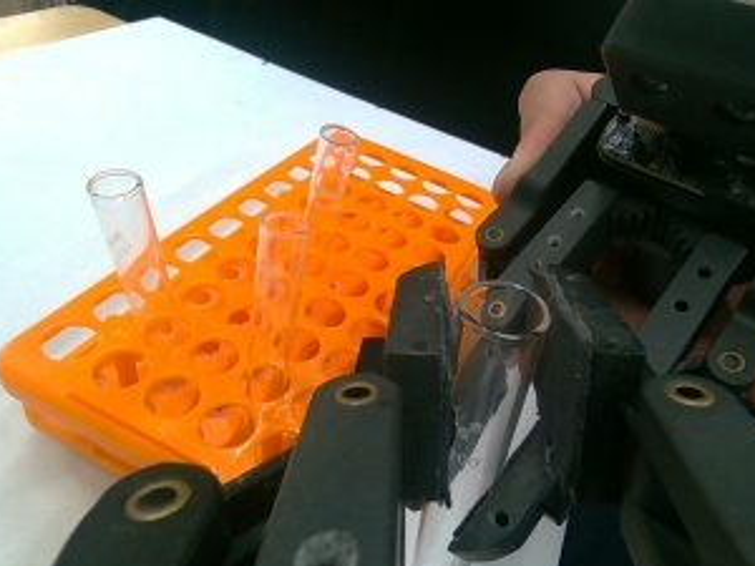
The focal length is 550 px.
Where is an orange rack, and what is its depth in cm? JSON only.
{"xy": [142, 401], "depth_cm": 18.6}
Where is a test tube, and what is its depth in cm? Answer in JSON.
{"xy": [117, 184], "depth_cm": 16.1}
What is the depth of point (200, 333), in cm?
21.3
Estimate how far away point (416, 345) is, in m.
0.08
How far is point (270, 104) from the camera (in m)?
0.46
